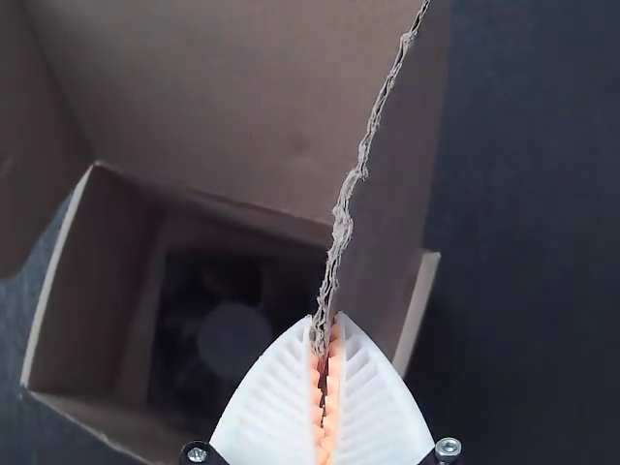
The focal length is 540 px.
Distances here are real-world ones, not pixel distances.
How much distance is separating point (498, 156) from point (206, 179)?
6.85 inches

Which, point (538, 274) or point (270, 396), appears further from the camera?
point (538, 274)

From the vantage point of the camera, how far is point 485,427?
26.7 centimetres

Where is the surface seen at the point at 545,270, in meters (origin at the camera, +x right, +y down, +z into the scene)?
(0.132, 0.015, 0.284)

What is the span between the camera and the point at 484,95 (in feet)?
1.048

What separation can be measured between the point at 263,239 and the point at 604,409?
0.229m

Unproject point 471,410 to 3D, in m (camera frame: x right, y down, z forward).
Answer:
(0.085, 0.092, 0.271)

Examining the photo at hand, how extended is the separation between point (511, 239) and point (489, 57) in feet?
0.424

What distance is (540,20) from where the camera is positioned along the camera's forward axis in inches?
12.98

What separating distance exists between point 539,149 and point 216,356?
23.1 cm

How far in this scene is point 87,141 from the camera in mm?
244

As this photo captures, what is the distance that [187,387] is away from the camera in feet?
0.954

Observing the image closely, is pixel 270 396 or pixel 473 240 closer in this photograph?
pixel 270 396

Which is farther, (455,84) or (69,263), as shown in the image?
(455,84)

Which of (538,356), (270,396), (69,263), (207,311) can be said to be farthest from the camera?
(207,311)

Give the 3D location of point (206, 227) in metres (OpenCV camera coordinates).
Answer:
(-0.066, -0.010, 0.315)

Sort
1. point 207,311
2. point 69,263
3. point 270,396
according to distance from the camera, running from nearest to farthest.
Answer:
point 270,396, point 69,263, point 207,311

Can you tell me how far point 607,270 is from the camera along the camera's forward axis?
0.910 ft

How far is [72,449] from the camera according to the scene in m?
0.300

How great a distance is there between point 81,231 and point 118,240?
0.112ft

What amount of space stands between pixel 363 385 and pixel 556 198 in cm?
23.1

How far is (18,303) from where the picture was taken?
1.096 ft

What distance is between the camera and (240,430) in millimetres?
107
